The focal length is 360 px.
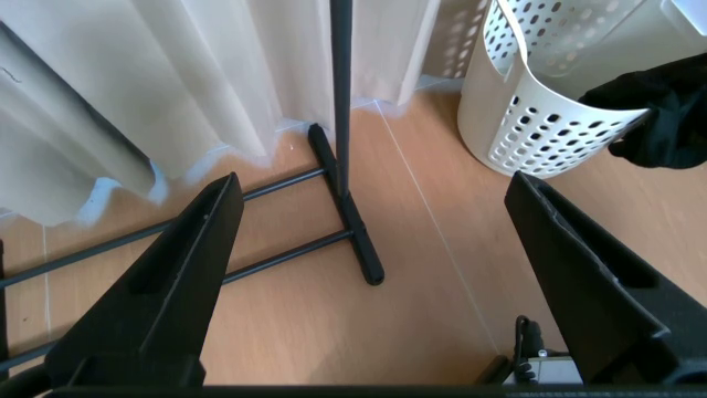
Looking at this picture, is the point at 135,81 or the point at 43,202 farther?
the point at 43,202

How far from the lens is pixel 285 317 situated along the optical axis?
0.762m

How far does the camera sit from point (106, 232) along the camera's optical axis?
846 mm

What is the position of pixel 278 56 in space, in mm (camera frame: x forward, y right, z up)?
(697, -136, 276)

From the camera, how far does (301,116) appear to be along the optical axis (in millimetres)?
881

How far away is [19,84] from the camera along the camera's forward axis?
1.590 ft

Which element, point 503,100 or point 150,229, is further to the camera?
point 150,229

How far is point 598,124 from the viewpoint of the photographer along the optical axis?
606 mm

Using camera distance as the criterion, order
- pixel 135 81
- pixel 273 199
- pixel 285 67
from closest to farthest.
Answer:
pixel 135 81 → pixel 285 67 → pixel 273 199

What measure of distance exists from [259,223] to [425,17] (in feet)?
1.845

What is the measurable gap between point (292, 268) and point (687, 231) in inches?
36.68

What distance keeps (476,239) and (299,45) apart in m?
0.558

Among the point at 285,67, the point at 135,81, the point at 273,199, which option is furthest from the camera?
the point at 273,199

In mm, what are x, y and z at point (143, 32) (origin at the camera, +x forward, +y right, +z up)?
(546, -313, 254)

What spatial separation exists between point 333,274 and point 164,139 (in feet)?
1.473

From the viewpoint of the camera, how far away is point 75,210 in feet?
2.722

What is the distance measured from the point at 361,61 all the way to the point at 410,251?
44.7 centimetres

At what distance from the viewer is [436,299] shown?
30.41 inches

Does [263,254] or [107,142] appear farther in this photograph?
[263,254]

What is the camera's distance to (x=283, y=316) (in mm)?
763

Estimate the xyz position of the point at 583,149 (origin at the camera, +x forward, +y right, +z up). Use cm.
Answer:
(70.6, 46.1, 9.8)

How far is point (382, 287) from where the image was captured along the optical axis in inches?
30.80

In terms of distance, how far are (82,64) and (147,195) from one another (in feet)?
1.392
